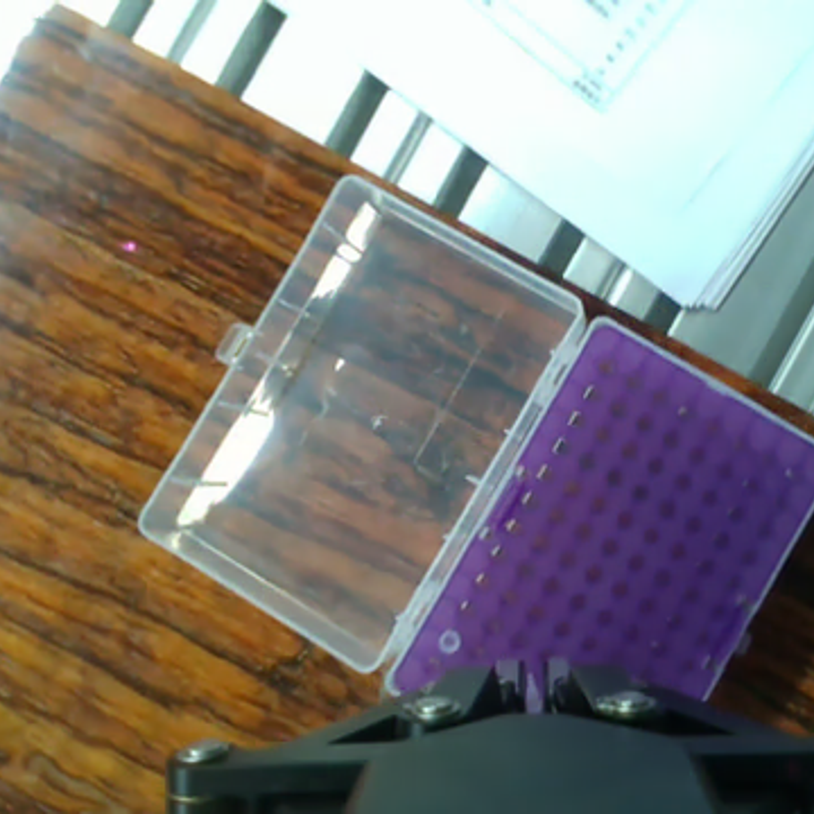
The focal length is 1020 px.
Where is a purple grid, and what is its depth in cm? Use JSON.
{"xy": [618, 568], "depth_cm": 29.0}
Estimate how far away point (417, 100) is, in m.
0.334
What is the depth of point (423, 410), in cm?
33.2
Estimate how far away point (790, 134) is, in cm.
34.0
